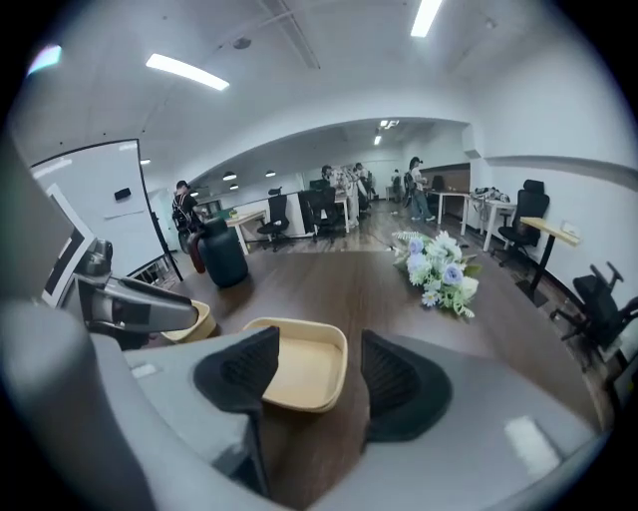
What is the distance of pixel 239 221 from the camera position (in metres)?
2.471

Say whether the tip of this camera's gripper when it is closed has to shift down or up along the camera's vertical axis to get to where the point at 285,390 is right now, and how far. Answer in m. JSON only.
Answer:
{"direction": "down", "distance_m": 0.130}

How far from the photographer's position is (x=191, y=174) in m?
3.260

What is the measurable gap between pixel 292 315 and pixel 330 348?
11.8 centimetres

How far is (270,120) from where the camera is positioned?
90.52 inches

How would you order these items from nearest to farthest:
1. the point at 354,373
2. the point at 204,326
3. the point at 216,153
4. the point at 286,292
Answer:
the point at 354,373 < the point at 204,326 < the point at 286,292 < the point at 216,153

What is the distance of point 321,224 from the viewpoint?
274.2cm

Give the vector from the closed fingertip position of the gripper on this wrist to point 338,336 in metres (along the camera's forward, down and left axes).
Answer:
(0.104, 0.065, -0.035)

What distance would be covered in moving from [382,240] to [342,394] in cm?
270.6

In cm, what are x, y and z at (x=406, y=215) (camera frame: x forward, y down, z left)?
(404.2, -127.9, -257.3)

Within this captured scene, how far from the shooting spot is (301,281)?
424mm

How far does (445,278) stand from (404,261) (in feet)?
0.544

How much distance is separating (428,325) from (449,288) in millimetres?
94

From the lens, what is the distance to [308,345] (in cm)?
23.4

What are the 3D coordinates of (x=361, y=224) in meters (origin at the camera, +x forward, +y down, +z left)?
(3.703, -0.863, -1.058)

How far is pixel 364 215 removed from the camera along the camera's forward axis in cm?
443.7

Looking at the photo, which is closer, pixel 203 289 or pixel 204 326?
pixel 204 326

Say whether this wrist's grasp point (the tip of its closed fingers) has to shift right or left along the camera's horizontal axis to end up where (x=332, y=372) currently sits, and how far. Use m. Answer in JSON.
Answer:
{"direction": "right", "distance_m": 0.025}

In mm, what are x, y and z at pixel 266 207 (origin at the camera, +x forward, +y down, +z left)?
(3155, -1133, 1179)

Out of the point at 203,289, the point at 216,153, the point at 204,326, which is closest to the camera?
the point at 204,326

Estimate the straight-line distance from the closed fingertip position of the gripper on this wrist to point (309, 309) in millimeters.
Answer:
222

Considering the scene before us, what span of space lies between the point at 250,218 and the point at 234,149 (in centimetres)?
178.9

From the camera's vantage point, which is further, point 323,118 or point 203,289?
point 323,118

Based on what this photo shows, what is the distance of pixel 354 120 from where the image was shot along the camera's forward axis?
80.97 inches

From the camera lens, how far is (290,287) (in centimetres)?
40.6

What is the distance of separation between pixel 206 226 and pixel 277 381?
1.428ft
